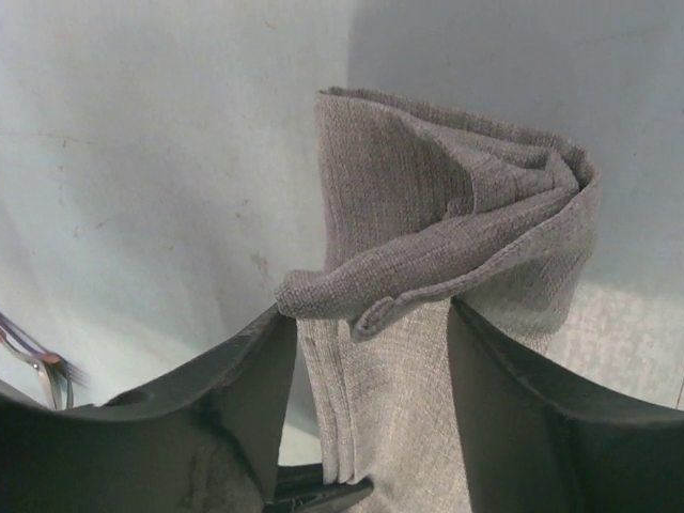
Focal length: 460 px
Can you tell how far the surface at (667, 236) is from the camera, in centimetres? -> Roughly 12.0 centimetres.
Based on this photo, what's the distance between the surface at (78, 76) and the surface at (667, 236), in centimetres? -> It comes to 25.3 centimetres.
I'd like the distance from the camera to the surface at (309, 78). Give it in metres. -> 0.160 metres or so.
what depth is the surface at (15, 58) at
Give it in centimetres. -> Roughly 24.9 centimetres from the viewpoint.
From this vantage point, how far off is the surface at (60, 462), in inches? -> 1.8 inches, roughly.
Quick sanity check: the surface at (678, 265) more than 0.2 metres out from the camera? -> No.
